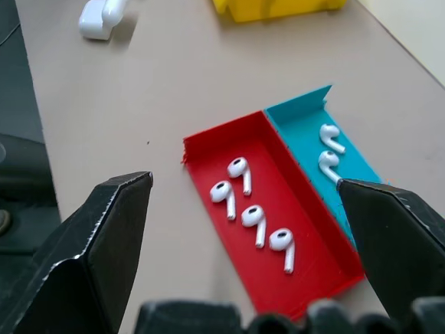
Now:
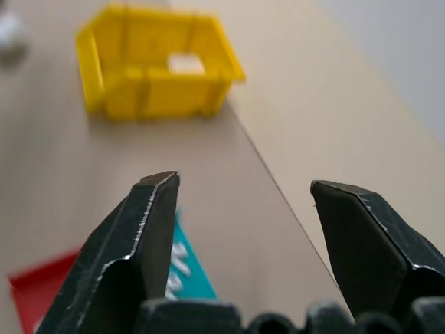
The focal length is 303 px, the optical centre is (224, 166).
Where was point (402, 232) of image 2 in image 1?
on the gripper
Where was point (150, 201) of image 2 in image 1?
on the gripper
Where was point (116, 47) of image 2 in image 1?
out of view
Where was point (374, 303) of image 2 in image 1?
on the gripper
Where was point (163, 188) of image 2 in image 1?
on the gripper
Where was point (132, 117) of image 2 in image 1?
[259, 19]
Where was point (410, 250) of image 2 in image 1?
on the gripper
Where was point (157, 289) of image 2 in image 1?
on the gripper
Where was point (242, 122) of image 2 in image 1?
[374, 11]
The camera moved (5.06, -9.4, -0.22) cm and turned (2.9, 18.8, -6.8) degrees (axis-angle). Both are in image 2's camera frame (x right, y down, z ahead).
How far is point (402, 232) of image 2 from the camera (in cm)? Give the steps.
Match in image 1: it moves with the camera, so can't triangulate
Estimated depth ≈ 6.4 cm
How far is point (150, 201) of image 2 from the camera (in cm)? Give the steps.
Match in image 1: it moves with the camera, so can't triangulate
Estimated depth ≈ 6.8 cm
